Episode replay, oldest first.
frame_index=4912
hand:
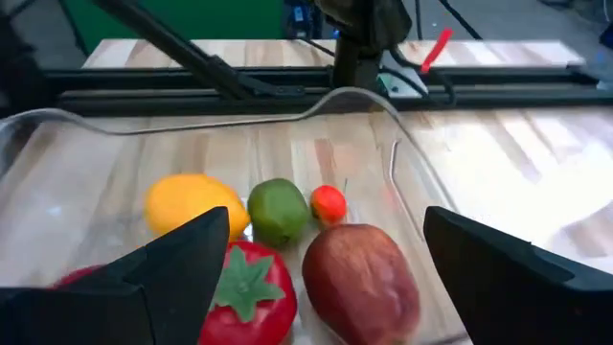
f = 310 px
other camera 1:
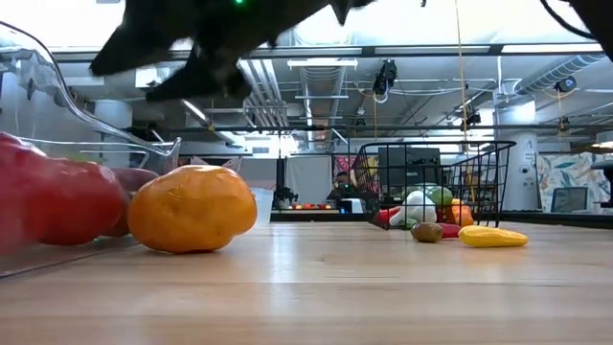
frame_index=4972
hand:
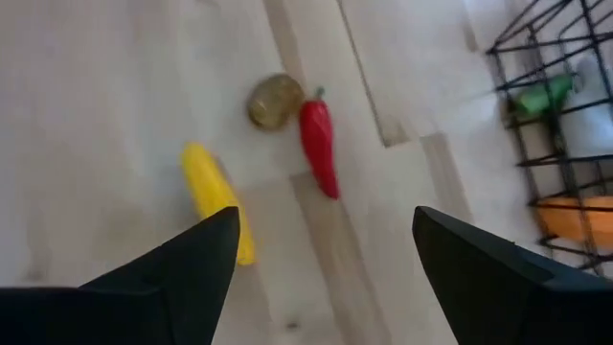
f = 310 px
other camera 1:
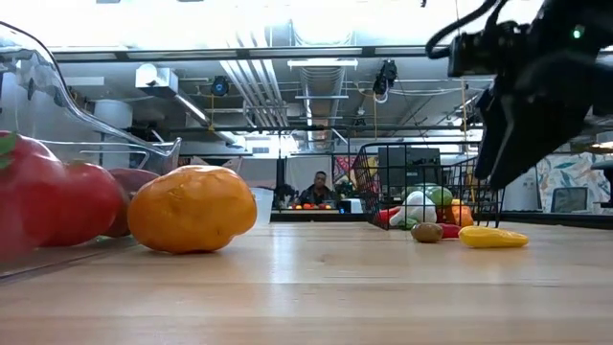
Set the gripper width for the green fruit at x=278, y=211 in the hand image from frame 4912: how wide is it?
about 4.3 centimeters
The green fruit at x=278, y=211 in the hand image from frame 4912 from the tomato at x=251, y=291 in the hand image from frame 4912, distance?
about 7.2 centimeters
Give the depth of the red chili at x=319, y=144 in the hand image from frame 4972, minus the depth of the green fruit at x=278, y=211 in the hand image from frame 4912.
-6.6 centimeters
